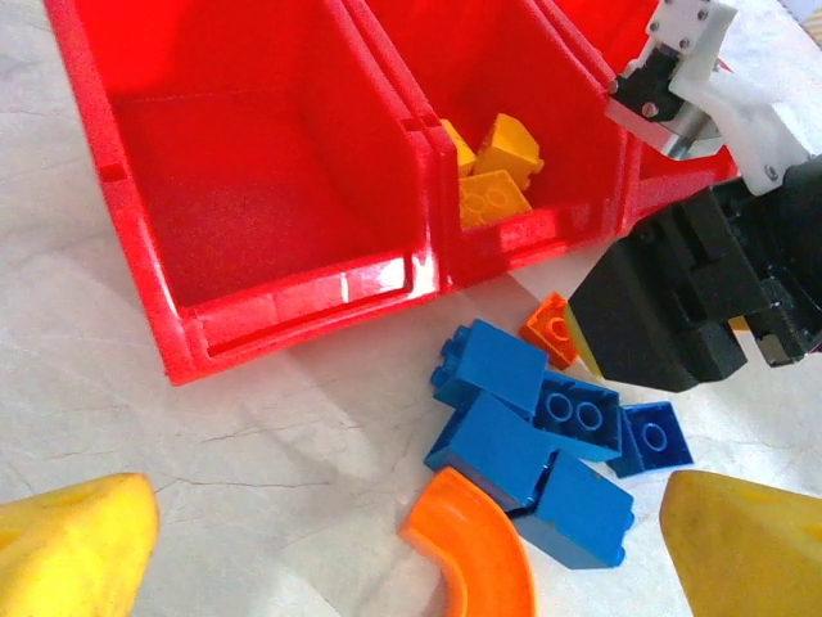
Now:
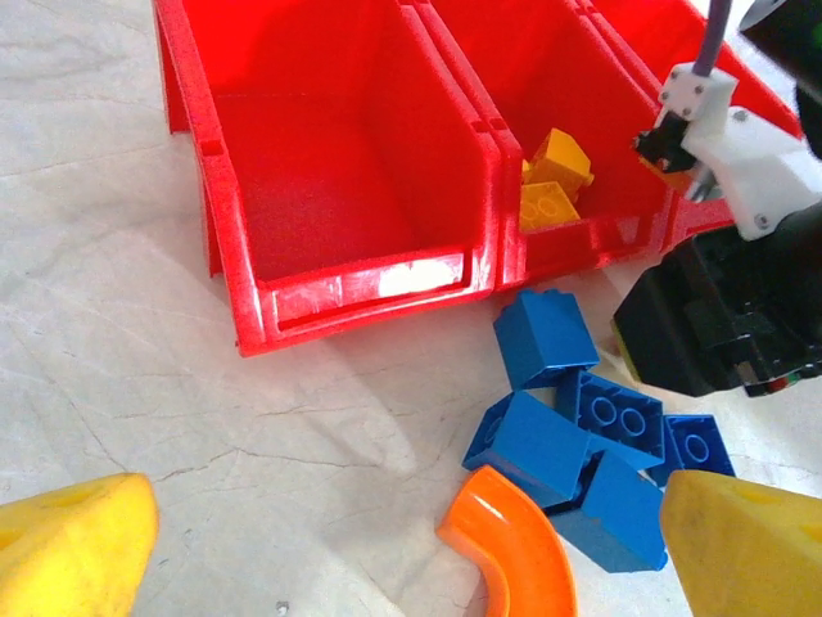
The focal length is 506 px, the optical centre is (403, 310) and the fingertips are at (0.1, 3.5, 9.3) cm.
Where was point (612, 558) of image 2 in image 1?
[571, 556]
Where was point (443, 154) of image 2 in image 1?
[377, 154]
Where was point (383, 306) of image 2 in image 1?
[322, 320]
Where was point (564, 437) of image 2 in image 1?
[521, 439]
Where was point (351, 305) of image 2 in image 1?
[287, 322]
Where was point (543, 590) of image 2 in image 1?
[503, 590]
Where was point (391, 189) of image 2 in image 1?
[331, 189]
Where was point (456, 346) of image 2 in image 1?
[409, 350]
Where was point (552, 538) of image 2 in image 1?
[513, 538]
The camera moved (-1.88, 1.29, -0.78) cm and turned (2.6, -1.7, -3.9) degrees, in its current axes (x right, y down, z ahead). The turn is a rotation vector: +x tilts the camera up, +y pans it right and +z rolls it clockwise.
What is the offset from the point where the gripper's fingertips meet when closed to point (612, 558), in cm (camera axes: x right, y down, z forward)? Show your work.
In image 1: (571, 556)
Lens distortion: small
Corrected for the turn = (571, 556) rotated by (-2.6, 1.7, 3.9) degrees = (574, 600)
Shift in y = 600 - 558 = 42 px
Pixels from centre = 600 - 310 = 290 px
Depth = (focal length * move down - pixels from centre * move ahead) / shift = (506 * 1.29 - 290 * (-0.78)) / 42 = (652.74 - (-226.2)) / 42 = 878.94 / 42 = 20.9 cm
Right of the camera ≈ 8.7 cm
Down from the camera ≈ 10.4 cm
Offset = (right, down, depth) - fingertips = (8.7, 10.4, 20.9) - (0.1, 3.5, 9.3) = (8.6, 6.9, 11.6) cm
Is that point where the fingertips would close? no
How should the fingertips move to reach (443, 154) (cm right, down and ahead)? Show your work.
In image 1: (377, 154)
Lens distortion: small
Corrected for the turn = (377, 154) rotated by (-2.6, 1.7, 3.9) degrees = (402, 178)
Shift in x = 402 - 443 = -41 px
Pixels from centre = 402 - 403 = -1 px
Depth = (focal length * move right - pixels from centre * move ahead) / shift = (506 * (-1.88) - (-1) * (-0.78)) / (-41) = (-951.28 - 0.78) / (-41) = -952.06 / (-41) = 23.2 cm
Right of the camera = (x - centre x) * depth / focal length = (443 - 403) * 23.2 / 506 = 1.8 cm
Down from the camera = (y - centre y) * depth / focal length = (154 - 310) * 23.2 / 506 = -7.2 cm
Offset = (right, down, depth) - fingertips = (1.8, -7.2, 23.2) - (0.1, 3.5, 9.3) = (1.7, -10.7, 13.9) cm
Is that point where the fingertips would close? no
